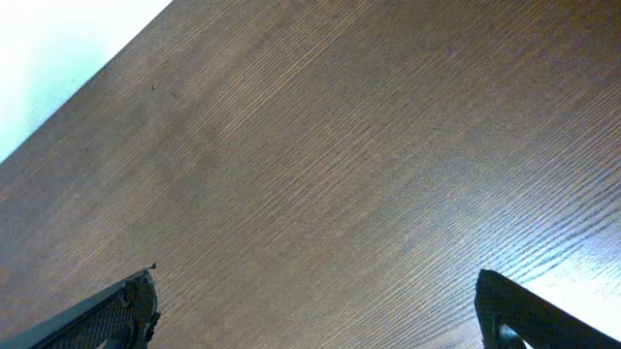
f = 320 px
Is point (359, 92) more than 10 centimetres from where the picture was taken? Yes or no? yes
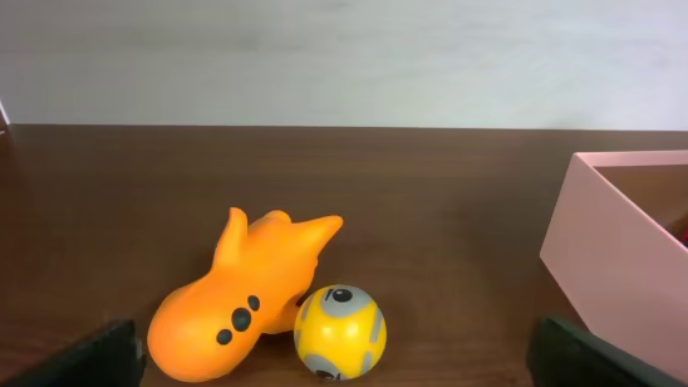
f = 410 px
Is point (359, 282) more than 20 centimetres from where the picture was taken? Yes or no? yes
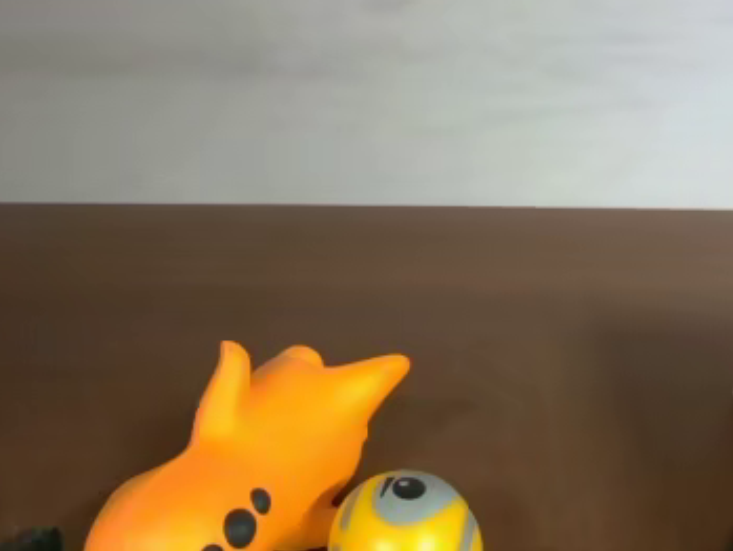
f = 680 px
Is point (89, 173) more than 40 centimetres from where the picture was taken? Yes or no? yes
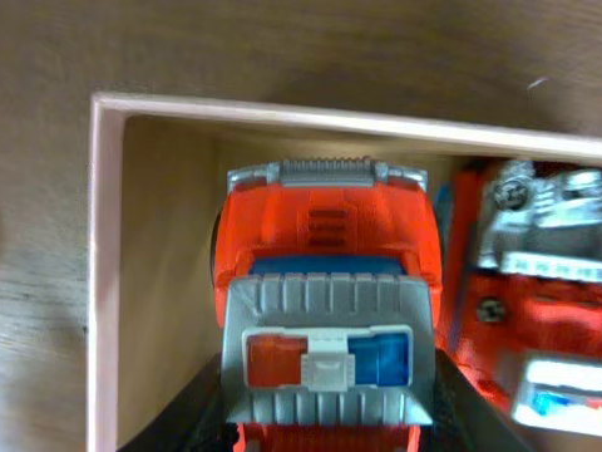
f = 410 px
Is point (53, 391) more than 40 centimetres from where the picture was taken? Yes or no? no
